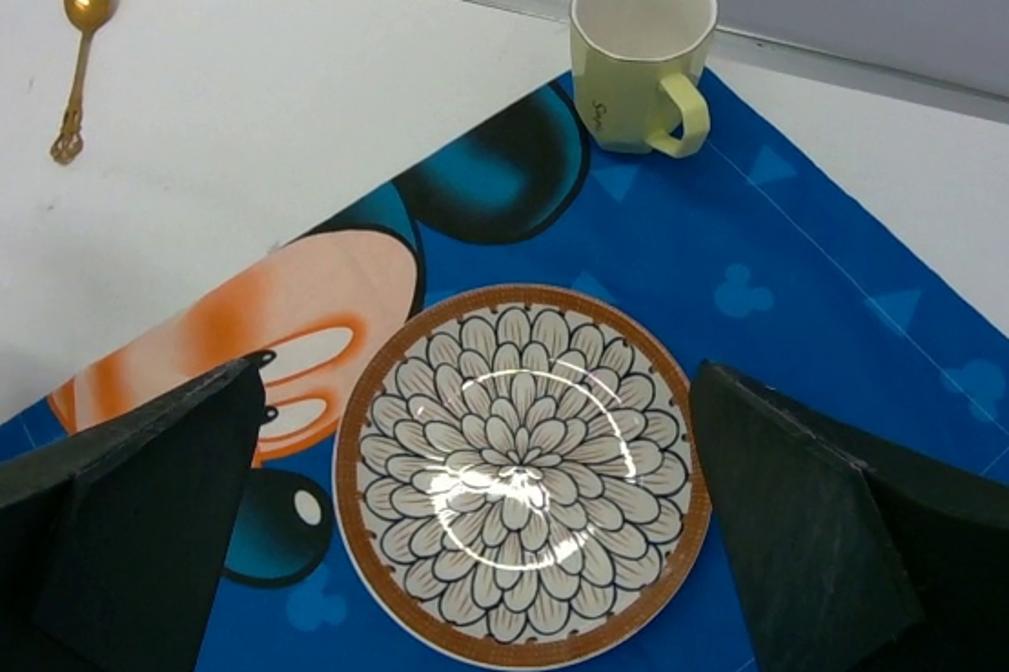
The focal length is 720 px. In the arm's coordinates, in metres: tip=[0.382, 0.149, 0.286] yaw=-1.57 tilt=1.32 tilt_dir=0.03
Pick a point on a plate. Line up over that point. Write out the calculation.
Plate: pixel (519, 468)
Going straight down, the gripper lands at: (529, 533)
Offset right in the image ≈ -0.004 m
Offset up in the image ≈ 0.035 m
Image right, in the arm's axes = (cos(yaw), sin(yaw)) = (cos(-1.57), sin(-1.57)) = (0.001, -1.000)
Image up, in the arm's axes = (-sin(yaw), cos(yaw)) = (1.000, 0.001)
Move = offset right × image right + offset up × image up = -0.004 × (0.001, -1.000) + 0.035 × (1.000, 0.001) = (0.035, 0.004) m
New position = tip + move = (0.382, 0.149) + (0.035, 0.004) = (0.417, 0.153) m
Distance to move = √(0.035² + 0.004²) = 0.035 m
Lined up already (within 0.02 m)? 0.035 ≥ 0.02, so no
